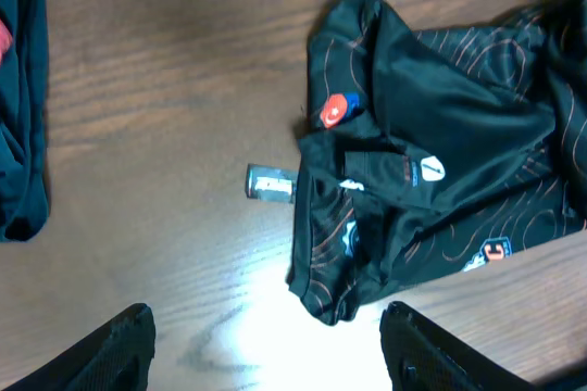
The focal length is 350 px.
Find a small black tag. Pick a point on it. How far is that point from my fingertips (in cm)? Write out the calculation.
Where the fingertips would meet: at (265, 321), depth ≈ 9.5 cm
Small black tag: at (270, 184), depth ≈ 32.4 cm
Ahead = object depth - fingertip depth = 32.4 - 9.5 = 22.9 cm
Right of the fingertips ≈ 0.2 cm
Down from the fingertips ≈ -4.5 cm
Distance = √(ahead² + right² + down²) = √(22.9² + 0.2² + (-4.5)²) = 23.3 cm
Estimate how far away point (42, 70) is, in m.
0.294
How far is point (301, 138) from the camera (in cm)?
30.9
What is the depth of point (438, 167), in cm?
30.1
